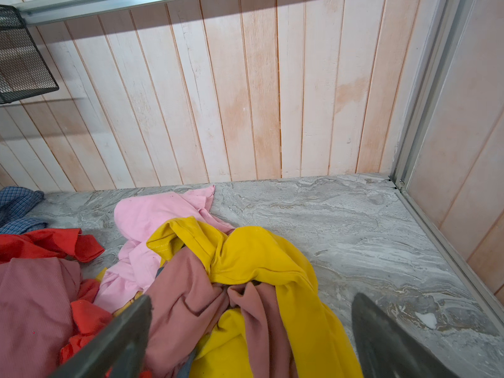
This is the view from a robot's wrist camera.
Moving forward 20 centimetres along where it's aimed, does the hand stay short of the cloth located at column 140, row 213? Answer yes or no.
yes

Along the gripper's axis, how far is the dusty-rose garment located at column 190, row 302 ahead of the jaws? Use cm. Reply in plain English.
The along-axis distance from the fingertips to the dusty-rose garment located at column 190, row 302 works out to 9.9 centimetres.

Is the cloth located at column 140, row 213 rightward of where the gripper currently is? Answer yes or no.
no

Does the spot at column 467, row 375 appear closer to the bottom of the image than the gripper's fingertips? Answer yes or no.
Yes.

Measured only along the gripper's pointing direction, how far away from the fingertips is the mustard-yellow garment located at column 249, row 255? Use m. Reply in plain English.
Moving straight along its axis, the tool tip reaches the level of the mustard-yellow garment located at column 249, row 255 after 0.143 metres.

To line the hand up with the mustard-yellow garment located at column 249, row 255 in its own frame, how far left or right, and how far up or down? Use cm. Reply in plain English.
To center the mustard-yellow garment located at column 249, row 255 on the tool axis, the gripper moves 0.1 centimetres to the right and 10.9 centimetres down.

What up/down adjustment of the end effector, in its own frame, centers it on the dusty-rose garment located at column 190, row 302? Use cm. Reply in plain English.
The gripper's vertical error to the dusty-rose garment located at column 190, row 302, expressed in its own frame, is 13.4 centimetres down.

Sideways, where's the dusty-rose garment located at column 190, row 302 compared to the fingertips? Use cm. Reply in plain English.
Taken left-right from the claw, the dusty-rose garment located at column 190, row 302 is located 6.7 centimetres to the left.

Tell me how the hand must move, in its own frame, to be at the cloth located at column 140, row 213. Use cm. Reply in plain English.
The TCP reaches the cloth located at column 140, row 213 after a tool-frame translation of 19.0 centimetres to the left, 12.0 centimetres down and 25.1 centimetres forward.

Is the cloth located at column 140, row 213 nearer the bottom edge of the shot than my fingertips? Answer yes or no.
No.

